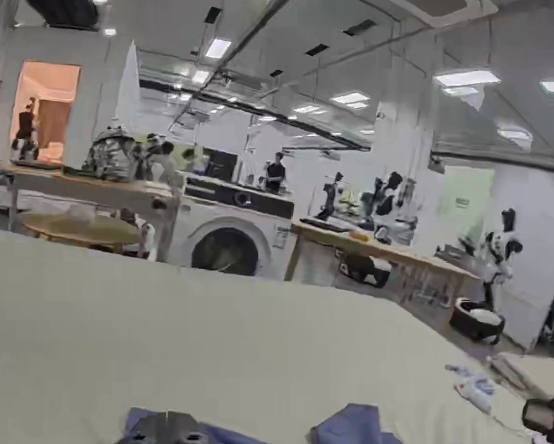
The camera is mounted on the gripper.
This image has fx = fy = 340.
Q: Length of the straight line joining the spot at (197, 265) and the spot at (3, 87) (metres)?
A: 6.059 metres
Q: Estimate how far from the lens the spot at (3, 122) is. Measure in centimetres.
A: 477.5 centimetres
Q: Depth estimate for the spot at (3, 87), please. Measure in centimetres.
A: 467.7 centimetres
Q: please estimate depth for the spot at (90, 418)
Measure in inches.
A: 13.4 inches
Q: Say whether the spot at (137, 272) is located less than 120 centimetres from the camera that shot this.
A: yes
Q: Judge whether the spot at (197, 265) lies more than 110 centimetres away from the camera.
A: yes
